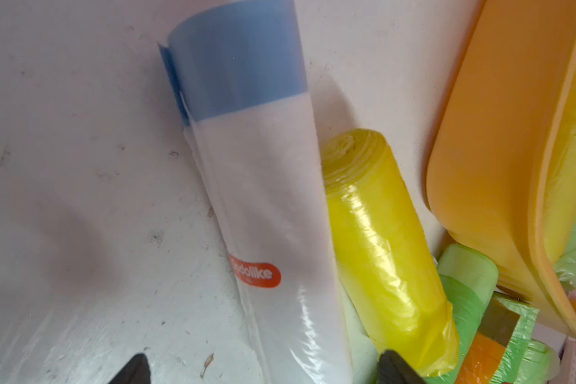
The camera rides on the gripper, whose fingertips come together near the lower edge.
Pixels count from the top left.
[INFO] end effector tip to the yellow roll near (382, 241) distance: 7.6 cm
